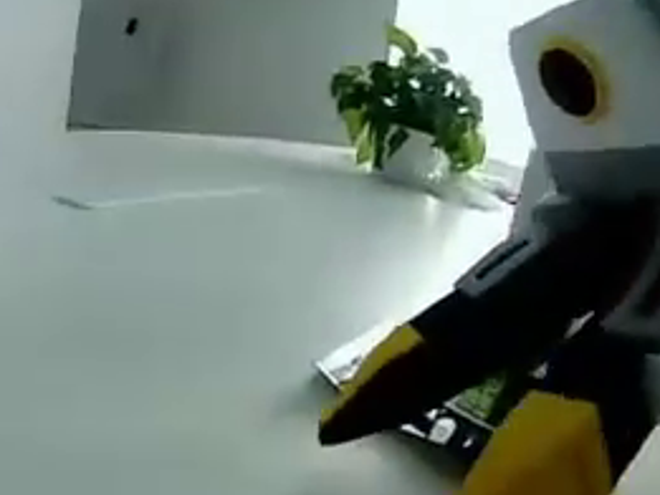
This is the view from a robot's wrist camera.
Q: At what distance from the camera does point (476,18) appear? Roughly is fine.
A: 251 cm
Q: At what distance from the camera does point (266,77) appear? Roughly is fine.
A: 294 cm
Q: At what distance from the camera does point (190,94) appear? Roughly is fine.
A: 314 cm
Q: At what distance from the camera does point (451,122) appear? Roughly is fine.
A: 115 cm
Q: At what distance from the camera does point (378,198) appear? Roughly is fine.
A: 87 cm
